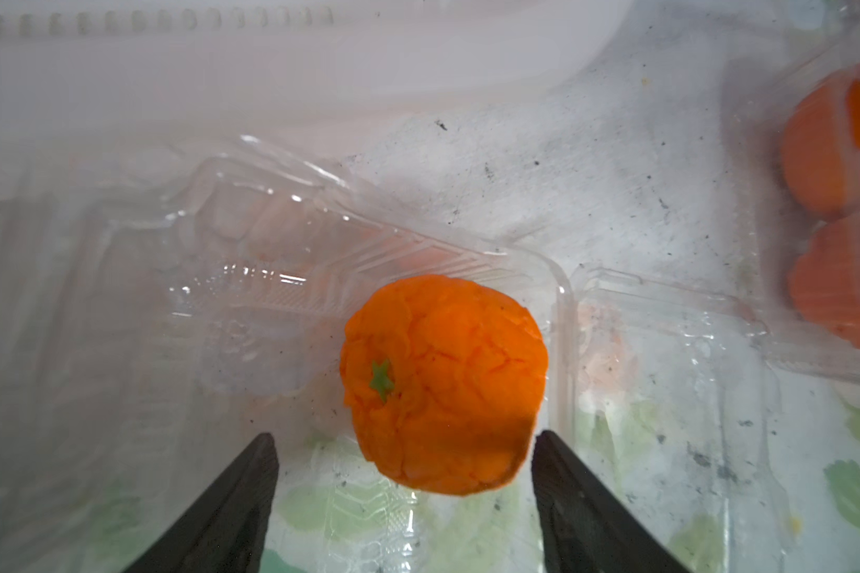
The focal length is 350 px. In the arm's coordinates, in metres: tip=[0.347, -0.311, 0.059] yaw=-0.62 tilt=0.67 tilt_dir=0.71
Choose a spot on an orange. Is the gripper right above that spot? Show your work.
Orange: pixel (442, 383)
Where the gripper would land: (410, 454)
Error right in the image ≈ 0.007 m
Error up in the image ≈ 0.018 m
Image right, in the arm's axes = (cos(yaw), sin(yaw)) = (cos(-0.62), sin(-0.62)) = (0.814, -0.581)
Image up, in the arm's axes = (-sin(yaw), cos(yaw)) = (0.581, 0.814)
Move = error right · image right + error up · image up = 0.007 · (0.814, -0.581) + 0.018 · (0.581, 0.814) = (0.016, 0.011) m
Goal = tip + move = (0.347, -0.311) + (0.016, 0.011) = (0.363, -0.300) m
Length of the move = √(0.016² + 0.011²) = 0.019 m
Lined up (within 0.02 m)? 0.019 < 0.02, so yes
